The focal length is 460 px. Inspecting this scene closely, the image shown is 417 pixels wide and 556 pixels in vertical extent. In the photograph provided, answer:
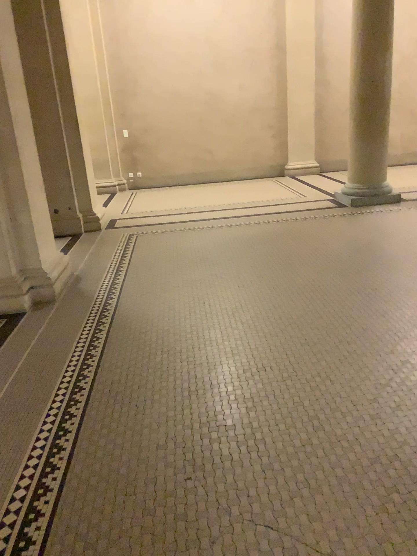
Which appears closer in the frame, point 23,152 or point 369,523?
point 369,523

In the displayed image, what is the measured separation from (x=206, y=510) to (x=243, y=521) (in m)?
0.14

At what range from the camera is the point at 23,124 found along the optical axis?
3672mm

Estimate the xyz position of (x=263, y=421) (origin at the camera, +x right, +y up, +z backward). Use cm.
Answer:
(26, -70, -216)

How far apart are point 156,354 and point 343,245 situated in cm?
271

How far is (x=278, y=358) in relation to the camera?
270 centimetres

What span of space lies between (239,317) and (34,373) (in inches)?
54.8

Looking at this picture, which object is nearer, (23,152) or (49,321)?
(49,321)

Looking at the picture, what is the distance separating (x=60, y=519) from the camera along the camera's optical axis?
1.72 m

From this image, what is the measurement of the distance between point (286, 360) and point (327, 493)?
0.99m

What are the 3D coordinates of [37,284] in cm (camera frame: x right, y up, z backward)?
(-142, -10, -384)

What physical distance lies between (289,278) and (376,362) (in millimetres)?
1493

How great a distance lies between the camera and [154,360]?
2.81 metres

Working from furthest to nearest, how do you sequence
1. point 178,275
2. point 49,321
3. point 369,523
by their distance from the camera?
point 178,275 → point 49,321 → point 369,523

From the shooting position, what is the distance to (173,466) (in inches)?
75.7

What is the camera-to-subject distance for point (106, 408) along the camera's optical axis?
2365 mm

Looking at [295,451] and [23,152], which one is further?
[23,152]

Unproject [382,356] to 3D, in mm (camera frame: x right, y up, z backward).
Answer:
(994, -480, -2627)

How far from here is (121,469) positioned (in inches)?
76.2

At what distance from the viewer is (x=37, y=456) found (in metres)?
2.05

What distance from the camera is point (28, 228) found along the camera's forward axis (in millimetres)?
3848

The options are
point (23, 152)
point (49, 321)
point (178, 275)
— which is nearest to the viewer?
point (49, 321)

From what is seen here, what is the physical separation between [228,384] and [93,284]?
6.90 ft
